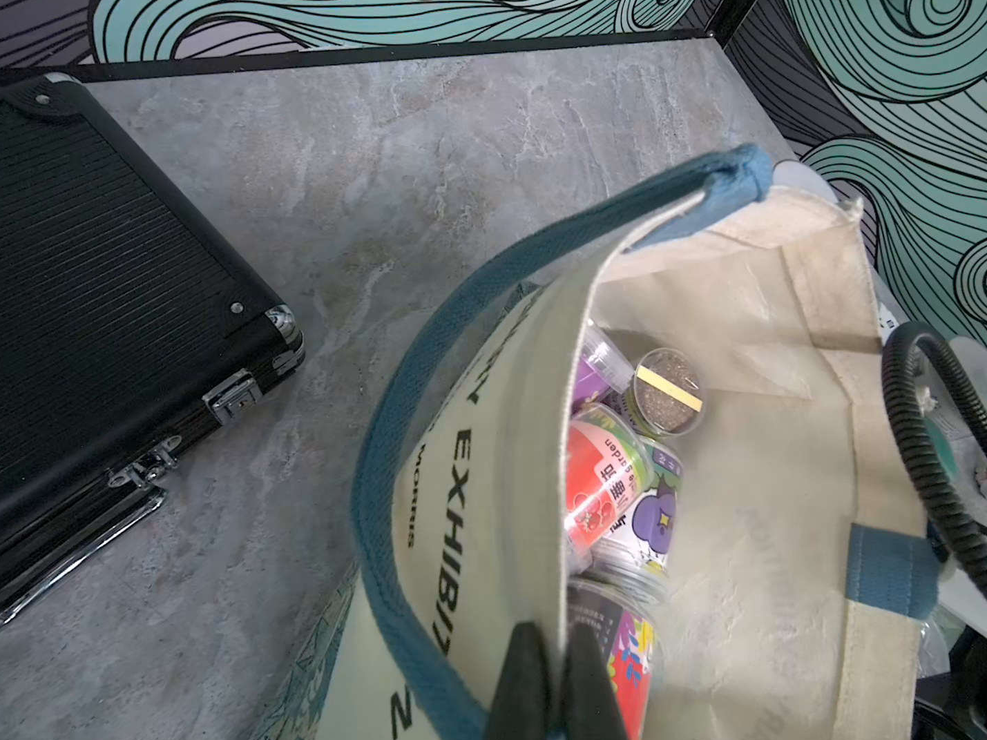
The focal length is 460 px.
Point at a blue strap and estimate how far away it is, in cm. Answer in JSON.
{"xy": [889, 562], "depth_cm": 26.8}
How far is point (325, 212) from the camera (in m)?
0.375
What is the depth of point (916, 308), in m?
0.652
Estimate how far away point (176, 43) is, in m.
0.387
